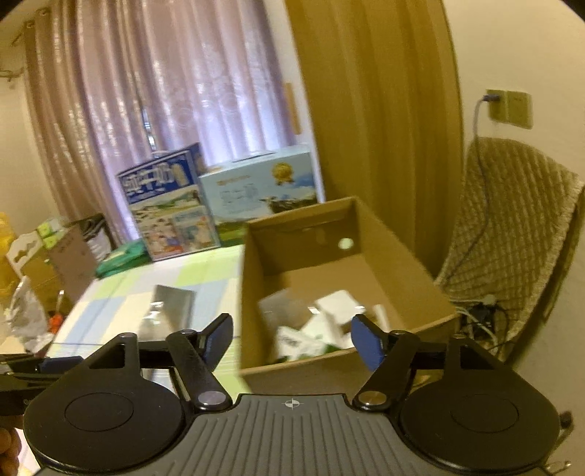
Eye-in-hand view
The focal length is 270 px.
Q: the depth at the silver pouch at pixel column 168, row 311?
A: 0.459 meters.
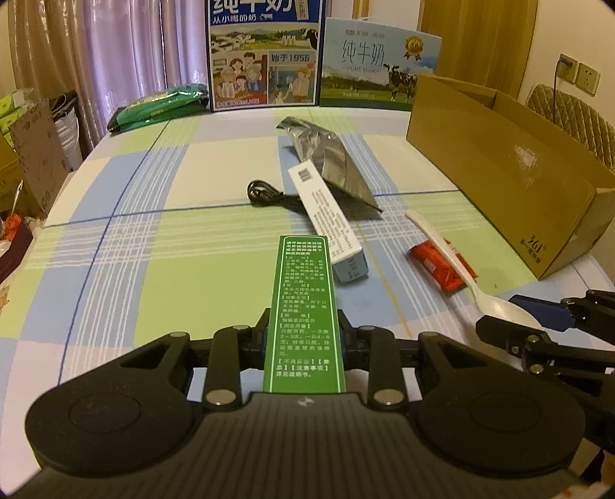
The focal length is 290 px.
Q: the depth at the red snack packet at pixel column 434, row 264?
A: 0.249 meters.
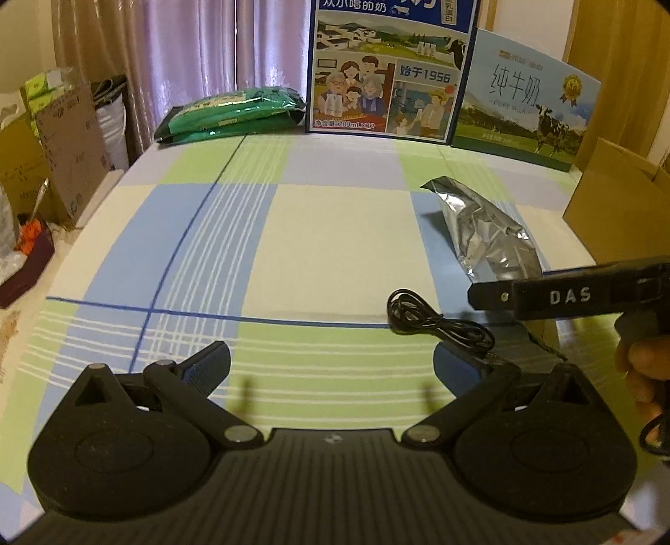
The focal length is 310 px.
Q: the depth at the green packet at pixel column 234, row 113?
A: 0.384 meters.
